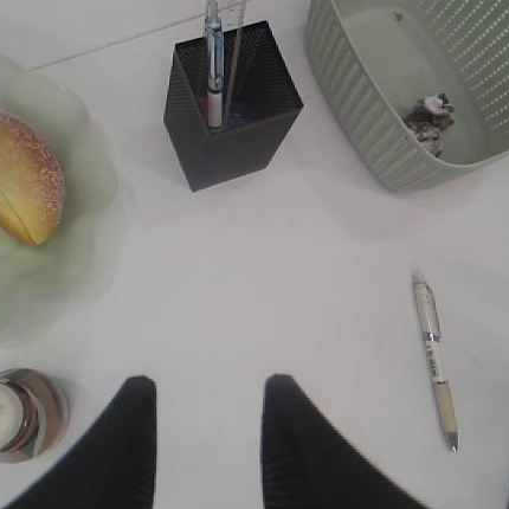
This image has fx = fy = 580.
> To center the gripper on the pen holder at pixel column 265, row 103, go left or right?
Right, I think.
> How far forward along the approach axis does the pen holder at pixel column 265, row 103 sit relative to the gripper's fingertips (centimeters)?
The pen holder at pixel column 265, row 103: 37.4 centimeters.
